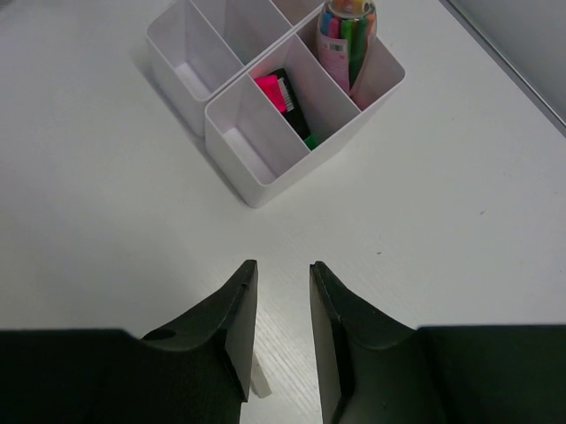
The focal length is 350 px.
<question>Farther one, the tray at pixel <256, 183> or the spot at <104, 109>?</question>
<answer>The spot at <104, 109>.</answer>
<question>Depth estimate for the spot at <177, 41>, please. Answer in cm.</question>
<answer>35.9 centimetres.</answer>
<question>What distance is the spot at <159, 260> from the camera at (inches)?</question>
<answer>13.1 inches.</answer>
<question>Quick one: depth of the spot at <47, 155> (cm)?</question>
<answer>33.5 centimetres.</answer>
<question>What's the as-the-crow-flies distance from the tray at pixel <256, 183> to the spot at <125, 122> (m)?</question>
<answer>0.167 metres.</answer>
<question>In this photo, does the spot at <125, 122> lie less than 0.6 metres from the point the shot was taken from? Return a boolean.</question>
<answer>True</answer>
